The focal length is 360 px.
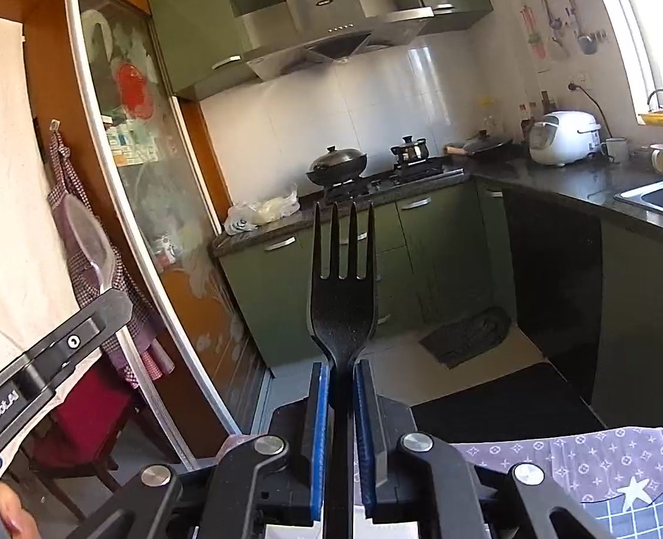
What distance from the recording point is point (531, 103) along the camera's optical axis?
5.009ft

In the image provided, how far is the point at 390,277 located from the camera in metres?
1.729

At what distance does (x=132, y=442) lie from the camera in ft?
5.398

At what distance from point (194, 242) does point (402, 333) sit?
1131 millimetres

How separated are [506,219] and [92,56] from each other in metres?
1.759

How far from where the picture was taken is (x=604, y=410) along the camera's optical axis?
0.855 m

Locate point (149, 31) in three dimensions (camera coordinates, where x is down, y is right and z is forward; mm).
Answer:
(-1285, -968, 1440)

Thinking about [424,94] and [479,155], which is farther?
[424,94]

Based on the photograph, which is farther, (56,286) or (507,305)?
(507,305)

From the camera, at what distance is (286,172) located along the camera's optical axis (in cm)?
208.1

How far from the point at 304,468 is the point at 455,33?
2440mm

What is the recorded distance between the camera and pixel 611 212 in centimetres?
66.7

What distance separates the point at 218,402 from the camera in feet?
4.144

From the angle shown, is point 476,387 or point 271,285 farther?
point 271,285

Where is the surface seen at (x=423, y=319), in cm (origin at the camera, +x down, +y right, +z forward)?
(25.5, 48.0, 182.5)

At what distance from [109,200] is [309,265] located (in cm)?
95.3

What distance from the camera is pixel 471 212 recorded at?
5.298 feet

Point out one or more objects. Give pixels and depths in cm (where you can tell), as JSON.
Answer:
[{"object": "blue checked tablecloth", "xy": [643, 535]}, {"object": "black plastic fork", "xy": [342, 300], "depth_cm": 13.3}, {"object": "red chair", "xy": [86, 418], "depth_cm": 101.0}]
